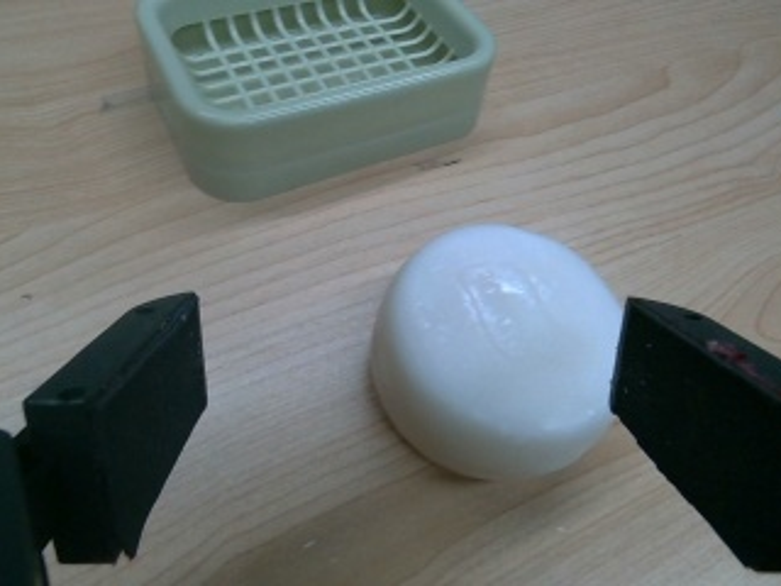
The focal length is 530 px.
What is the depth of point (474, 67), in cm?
19.2
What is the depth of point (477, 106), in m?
0.209
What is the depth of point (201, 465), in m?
0.139
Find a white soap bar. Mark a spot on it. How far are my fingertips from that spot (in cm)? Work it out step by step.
Where the fingertips would meet: at (404, 323), depth ≈ 11.2 cm
White soap bar: at (499, 350), depth ≈ 12.7 cm
Ahead = object depth - fingertip depth = 12.7 - 11.2 = 1.5 cm
Right of the fingertips ≈ 2.4 cm
Down from the fingertips ≈ 0.7 cm
Total distance = √(ahead² + right² + down²) = √(1.5² + 2.4² + 0.7²) = 2.9 cm
